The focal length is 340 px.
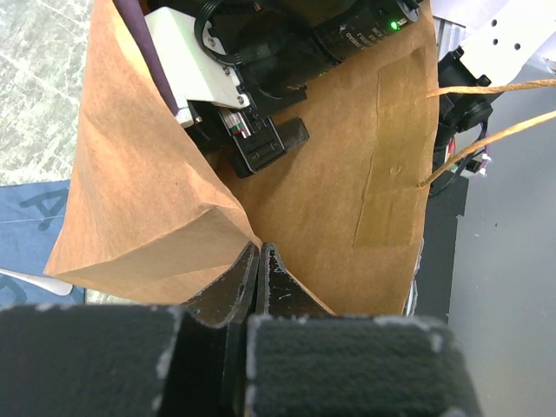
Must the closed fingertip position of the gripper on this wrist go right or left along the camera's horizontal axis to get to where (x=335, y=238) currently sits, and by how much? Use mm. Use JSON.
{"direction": "right", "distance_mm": 51}

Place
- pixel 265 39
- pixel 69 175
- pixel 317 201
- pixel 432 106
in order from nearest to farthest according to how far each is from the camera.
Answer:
pixel 265 39 → pixel 432 106 → pixel 317 201 → pixel 69 175

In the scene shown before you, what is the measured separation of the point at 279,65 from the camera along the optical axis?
0.718 ft

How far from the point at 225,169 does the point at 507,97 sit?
0.56 meters

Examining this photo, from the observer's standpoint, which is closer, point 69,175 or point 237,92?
point 237,92

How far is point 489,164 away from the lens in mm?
533

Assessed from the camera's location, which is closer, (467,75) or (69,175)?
(467,75)

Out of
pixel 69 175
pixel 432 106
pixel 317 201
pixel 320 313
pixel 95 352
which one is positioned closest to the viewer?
pixel 95 352

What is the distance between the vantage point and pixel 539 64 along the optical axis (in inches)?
24.80

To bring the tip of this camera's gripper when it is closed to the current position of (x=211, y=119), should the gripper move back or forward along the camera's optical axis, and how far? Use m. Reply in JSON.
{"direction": "forward", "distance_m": 0.084}

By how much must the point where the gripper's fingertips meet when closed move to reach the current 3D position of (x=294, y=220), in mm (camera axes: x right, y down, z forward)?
(20, -10, 139)

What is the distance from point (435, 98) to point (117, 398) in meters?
0.27

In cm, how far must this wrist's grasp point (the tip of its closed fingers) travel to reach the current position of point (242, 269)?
4.1

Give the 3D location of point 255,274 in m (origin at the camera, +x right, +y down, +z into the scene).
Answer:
(-0.006, 0.020, 0.105)

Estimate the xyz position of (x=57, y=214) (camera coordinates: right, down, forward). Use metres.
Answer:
(-0.268, 0.004, 0.413)

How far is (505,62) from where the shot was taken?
1.188ft

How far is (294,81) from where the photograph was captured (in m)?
0.23

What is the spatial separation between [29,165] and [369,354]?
20.73 inches

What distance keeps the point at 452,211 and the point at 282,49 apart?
389mm

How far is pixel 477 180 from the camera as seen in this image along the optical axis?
517 millimetres

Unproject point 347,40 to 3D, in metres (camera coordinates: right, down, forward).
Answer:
(0.041, -0.099, 0.197)

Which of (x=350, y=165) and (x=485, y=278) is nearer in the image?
(x=350, y=165)

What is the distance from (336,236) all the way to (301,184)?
57 mm

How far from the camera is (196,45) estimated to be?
18.8 centimetres

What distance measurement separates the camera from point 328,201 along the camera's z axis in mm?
275

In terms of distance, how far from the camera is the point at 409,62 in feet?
0.80

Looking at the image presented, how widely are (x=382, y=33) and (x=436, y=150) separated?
370 mm
